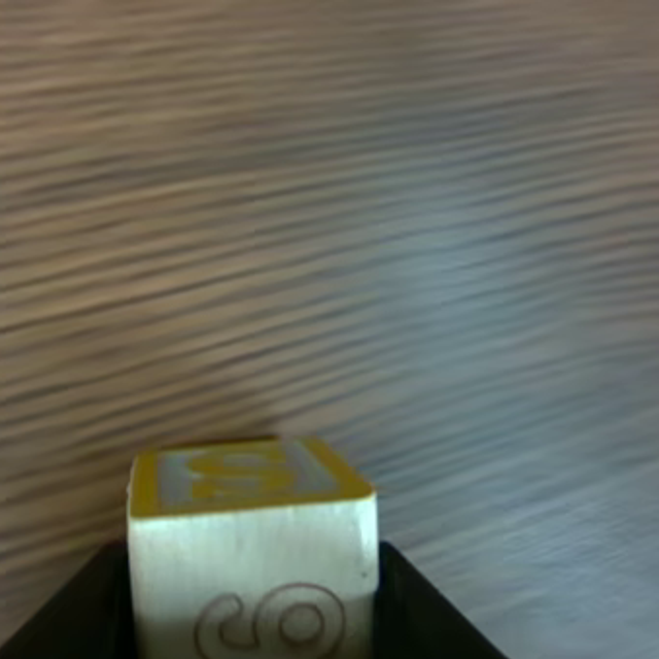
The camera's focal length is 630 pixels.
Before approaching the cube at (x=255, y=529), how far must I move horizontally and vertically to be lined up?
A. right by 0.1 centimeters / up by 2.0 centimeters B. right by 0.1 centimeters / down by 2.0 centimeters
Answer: A.
